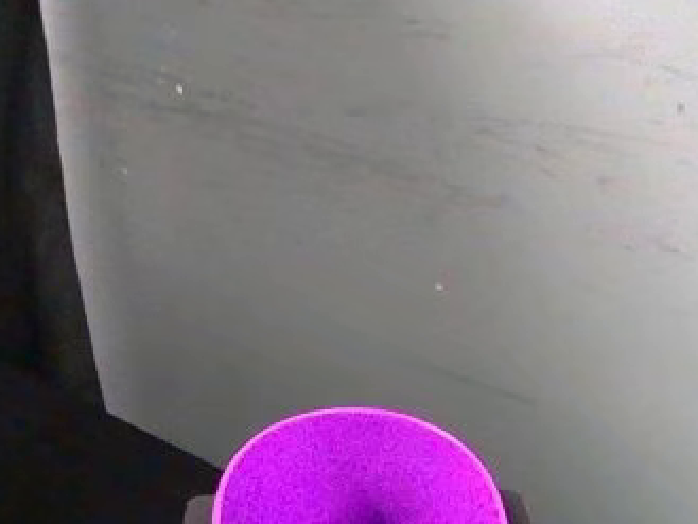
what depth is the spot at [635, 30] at 64.4cm
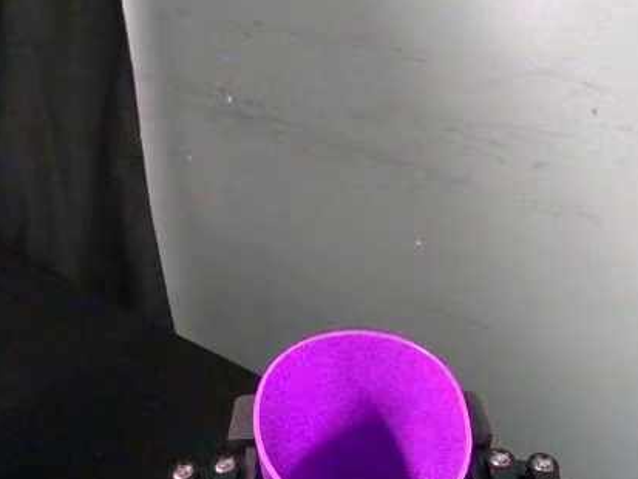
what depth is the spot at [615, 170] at 63.9cm
